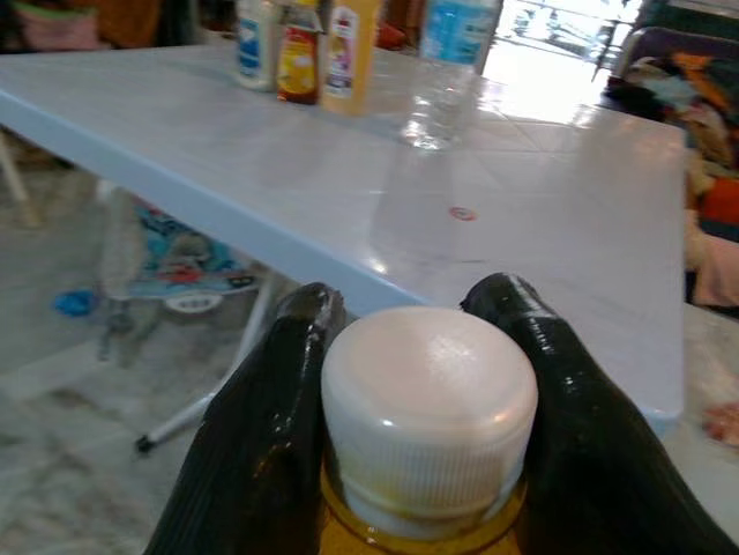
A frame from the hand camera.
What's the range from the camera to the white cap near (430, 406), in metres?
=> Depth: 0.057 metres.
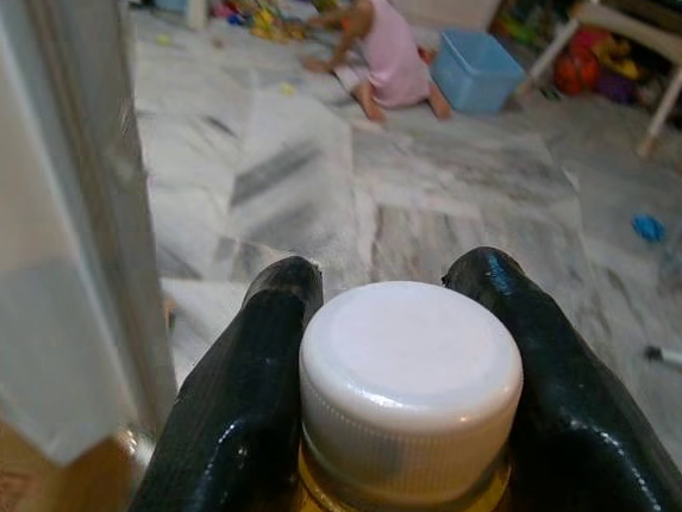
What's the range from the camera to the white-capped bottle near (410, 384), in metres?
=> Depth: 0.057 metres.
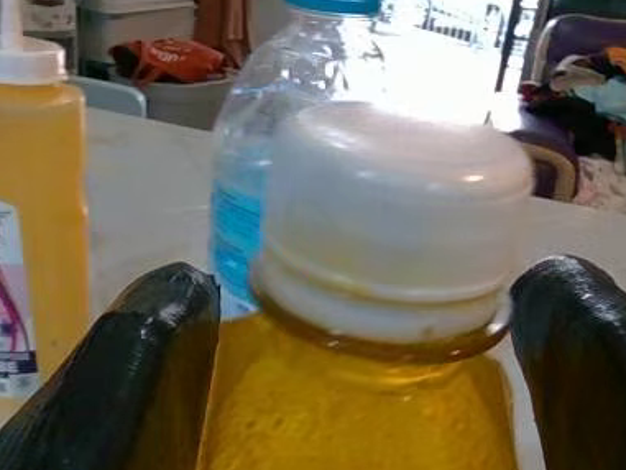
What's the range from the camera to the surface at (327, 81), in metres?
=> Depth: 0.207 metres.
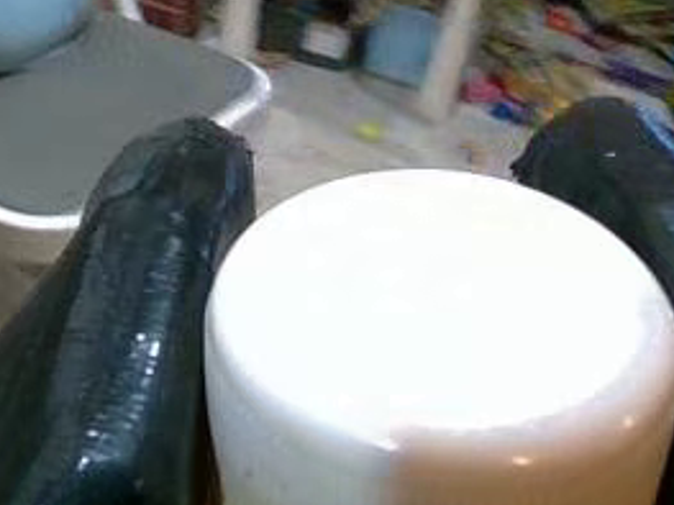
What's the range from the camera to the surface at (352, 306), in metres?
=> Depth: 0.065 metres.
